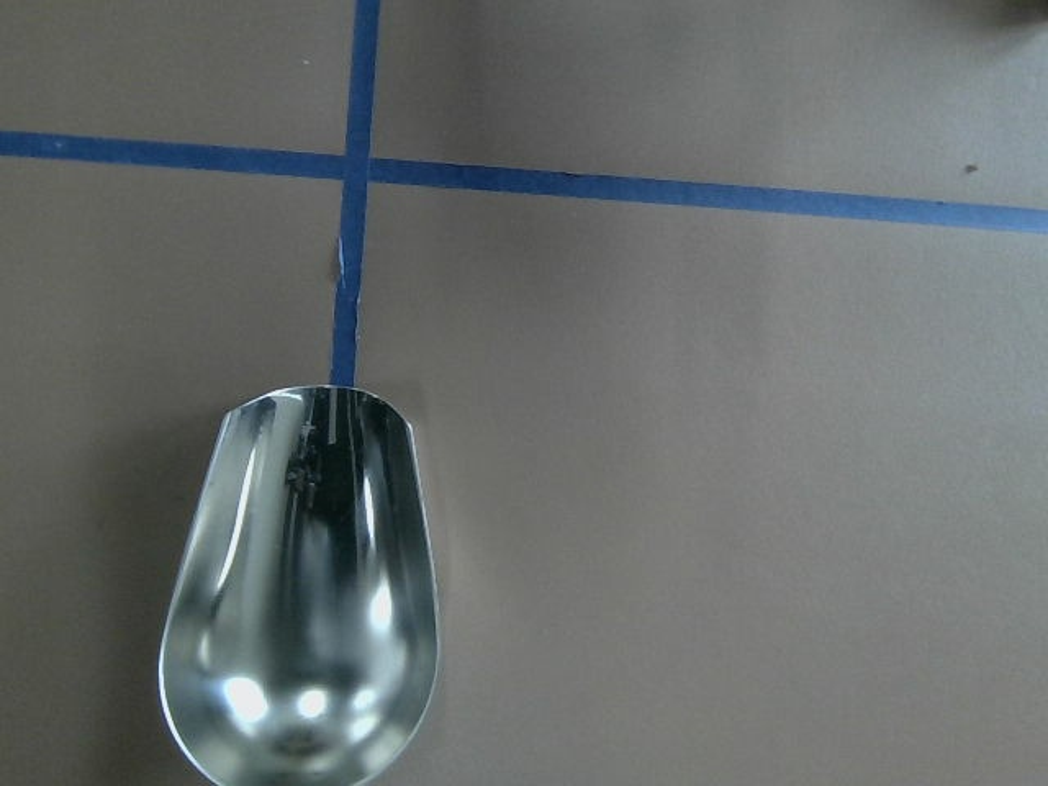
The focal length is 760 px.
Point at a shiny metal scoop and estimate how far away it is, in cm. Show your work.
Position in the image: (300, 647)
Opposite edges: (176, 586), (434, 586)
Span in pixels = 434 - 176 = 258 px
Actual span ≈ 9.4 cm
Depth = focal length * actual span / span in pixels = 760 * 9.4 / 258 = 27.7 cm
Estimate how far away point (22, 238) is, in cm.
30.3
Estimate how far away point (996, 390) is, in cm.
32.9
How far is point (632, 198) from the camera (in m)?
0.318
